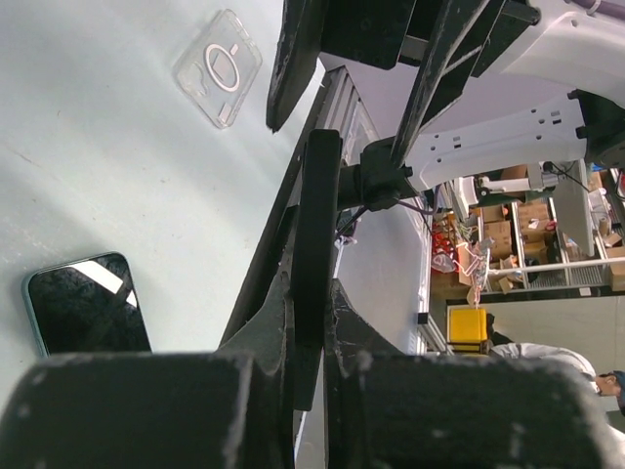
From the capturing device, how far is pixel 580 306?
4161 millimetres

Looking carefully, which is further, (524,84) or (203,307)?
(524,84)

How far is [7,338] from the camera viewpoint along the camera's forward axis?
0.231 metres

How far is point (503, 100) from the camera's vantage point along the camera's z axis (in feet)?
2.172

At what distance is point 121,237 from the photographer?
0.304m

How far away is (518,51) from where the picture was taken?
0.933 feet

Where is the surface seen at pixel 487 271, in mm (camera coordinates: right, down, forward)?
(1817, 356, 4017)

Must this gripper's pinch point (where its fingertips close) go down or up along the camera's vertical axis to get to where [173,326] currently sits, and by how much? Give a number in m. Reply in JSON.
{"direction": "down", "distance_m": 0.061}

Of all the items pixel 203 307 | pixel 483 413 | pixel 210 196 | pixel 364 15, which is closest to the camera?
pixel 483 413

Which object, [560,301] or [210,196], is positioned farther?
[560,301]

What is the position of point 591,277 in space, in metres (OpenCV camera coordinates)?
(2.994, 0.440, 4.105)

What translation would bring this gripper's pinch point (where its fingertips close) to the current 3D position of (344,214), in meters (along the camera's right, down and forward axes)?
(0.049, -0.056, 0.487)

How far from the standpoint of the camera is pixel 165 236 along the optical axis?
0.341 m

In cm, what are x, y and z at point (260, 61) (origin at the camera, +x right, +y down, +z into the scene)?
(-7.5, -23.6, 50.8)

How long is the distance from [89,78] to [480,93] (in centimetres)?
60.5

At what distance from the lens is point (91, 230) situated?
285mm

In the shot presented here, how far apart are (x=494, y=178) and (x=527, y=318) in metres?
3.662

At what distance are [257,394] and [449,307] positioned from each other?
4.619 meters

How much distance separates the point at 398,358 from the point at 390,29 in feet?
0.630

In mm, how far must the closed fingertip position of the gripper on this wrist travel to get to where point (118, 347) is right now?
206

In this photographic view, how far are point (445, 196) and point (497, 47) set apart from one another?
1106 mm

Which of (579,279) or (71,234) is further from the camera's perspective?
(579,279)

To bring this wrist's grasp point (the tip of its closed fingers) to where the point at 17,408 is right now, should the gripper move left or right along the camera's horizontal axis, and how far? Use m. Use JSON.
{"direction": "left", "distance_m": 0.023}

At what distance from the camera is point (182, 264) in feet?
1.155

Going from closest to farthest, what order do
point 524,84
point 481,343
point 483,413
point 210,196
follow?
1. point 483,413
2. point 210,196
3. point 524,84
4. point 481,343

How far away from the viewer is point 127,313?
0.955ft

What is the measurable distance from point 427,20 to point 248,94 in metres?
0.326
